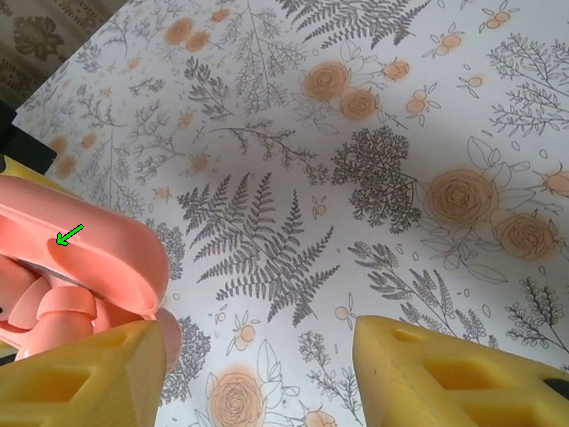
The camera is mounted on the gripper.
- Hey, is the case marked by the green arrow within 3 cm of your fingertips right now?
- No
